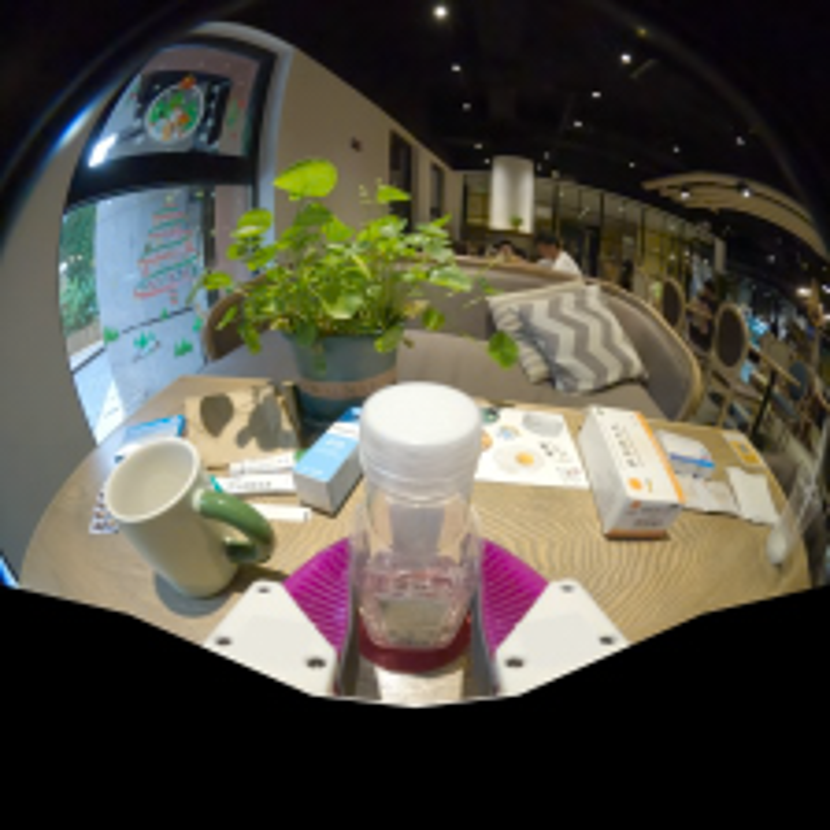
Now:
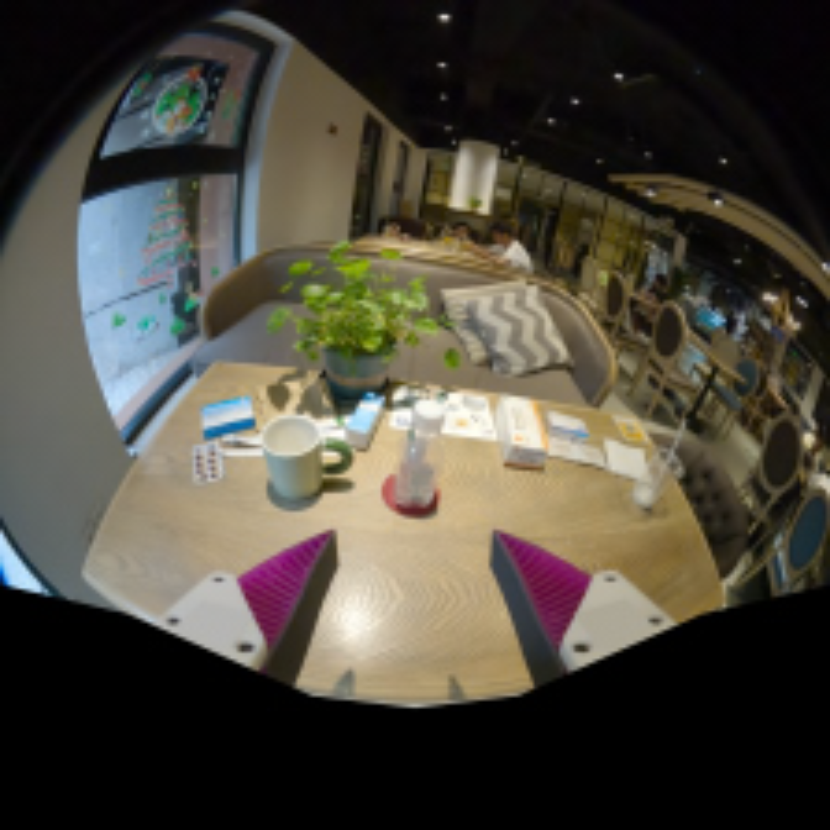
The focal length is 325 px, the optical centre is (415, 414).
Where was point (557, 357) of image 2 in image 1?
[631, 368]
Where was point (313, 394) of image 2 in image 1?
[268, 411]
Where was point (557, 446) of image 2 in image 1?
[680, 488]
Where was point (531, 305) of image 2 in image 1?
[595, 307]
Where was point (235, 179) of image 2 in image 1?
[249, 191]
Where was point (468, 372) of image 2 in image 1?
[526, 388]
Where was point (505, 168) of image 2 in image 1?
[542, 187]
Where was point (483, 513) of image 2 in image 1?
hidden
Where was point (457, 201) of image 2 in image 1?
[498, 221]
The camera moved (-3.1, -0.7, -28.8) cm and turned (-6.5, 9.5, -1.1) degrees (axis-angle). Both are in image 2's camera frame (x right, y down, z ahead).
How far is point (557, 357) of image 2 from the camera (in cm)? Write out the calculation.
In image 1: (631, 368)
Lens distortion: too large to triangulate
Estimated depth: about 134.4 cm
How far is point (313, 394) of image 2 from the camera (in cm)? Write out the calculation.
In image 1: (268, 411)
Lens distortion: too large to triangulate
Estimated depth: about 60.3 cm
